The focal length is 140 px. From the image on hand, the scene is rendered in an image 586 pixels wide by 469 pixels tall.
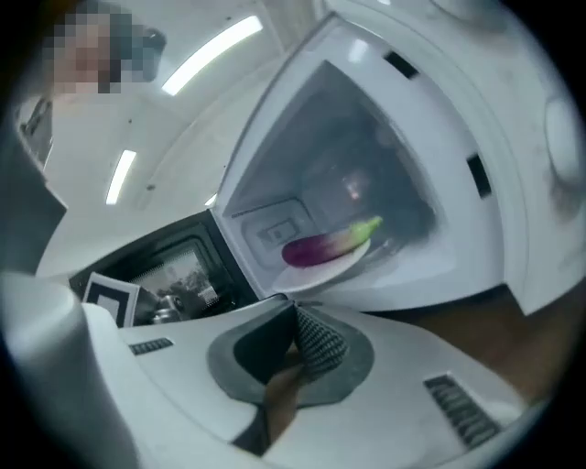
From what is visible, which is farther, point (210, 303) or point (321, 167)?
point (321, 167)

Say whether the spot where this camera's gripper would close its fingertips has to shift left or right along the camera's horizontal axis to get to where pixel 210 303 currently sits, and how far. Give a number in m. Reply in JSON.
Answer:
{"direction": "left", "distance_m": 0.148}

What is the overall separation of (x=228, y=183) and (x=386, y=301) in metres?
0.25

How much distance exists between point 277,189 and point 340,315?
0.898ft

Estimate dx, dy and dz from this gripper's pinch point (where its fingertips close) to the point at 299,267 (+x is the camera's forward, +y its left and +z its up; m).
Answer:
(0.081, -0.015, 0.004)

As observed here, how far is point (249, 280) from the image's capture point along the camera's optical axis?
0.25 m

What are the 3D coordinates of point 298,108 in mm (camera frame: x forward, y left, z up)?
(102, -4, 114)

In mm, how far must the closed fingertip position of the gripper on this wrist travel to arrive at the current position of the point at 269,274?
182

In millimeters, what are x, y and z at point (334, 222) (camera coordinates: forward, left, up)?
(402, -120, 30)

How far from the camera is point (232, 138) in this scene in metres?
2.61

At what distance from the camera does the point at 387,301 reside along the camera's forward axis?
108 mm

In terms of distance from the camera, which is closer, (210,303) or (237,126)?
(210,303)

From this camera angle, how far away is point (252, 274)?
0.25 metres

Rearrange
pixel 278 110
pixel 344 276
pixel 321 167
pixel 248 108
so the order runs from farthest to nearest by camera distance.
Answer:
pixel 248 108
pixel 321 167
pixel 344 276
pixel 278 110

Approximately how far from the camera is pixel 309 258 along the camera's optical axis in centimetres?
17.5

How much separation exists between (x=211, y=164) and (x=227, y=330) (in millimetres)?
3922

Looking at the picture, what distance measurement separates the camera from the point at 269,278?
272 mm

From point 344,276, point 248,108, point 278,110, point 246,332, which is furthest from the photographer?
point 248,108

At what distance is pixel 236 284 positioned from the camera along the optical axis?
0.800 ft

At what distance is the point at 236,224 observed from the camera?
266mm

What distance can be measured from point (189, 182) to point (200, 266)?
4.00 metres

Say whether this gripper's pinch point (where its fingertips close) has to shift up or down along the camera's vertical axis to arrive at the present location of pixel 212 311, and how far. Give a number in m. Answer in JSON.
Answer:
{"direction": "down", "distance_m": 0.094}

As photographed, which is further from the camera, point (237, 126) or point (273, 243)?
point (237, 126)

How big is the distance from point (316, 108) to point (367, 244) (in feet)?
0.52

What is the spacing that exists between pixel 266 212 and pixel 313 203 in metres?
0.15

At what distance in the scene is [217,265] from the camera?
0.24 metres

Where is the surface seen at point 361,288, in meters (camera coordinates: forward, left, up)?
(0.126, -0.067, -0.056)
